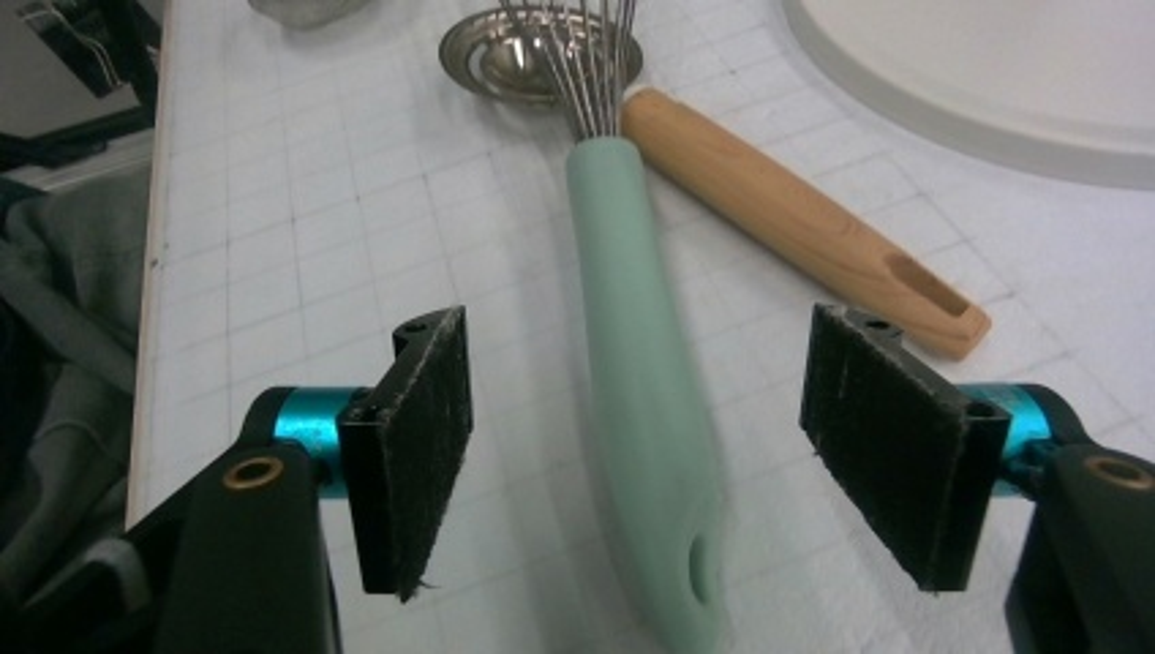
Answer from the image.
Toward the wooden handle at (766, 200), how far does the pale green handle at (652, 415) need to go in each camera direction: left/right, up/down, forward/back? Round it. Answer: 4 centimetres to the right, 5 centimetres up, 3 centimetres forward.
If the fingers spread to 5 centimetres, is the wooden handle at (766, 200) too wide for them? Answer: No.
